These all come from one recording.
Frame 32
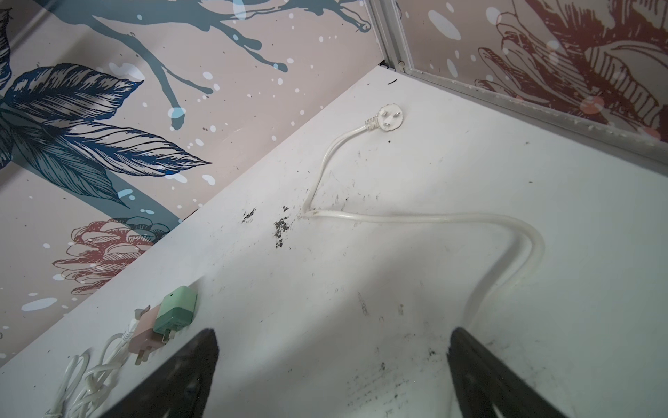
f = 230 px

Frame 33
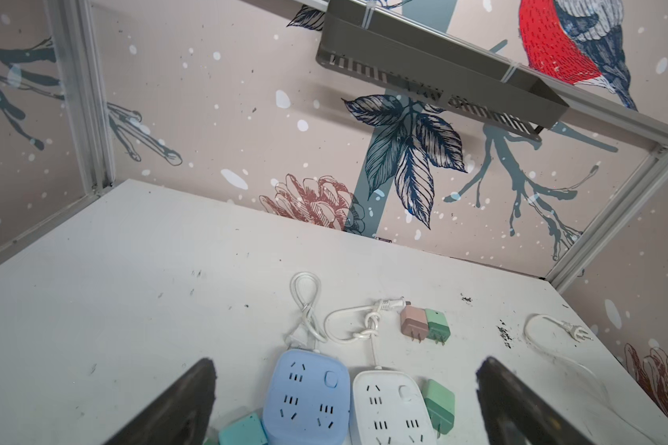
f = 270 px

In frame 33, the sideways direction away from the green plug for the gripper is left.
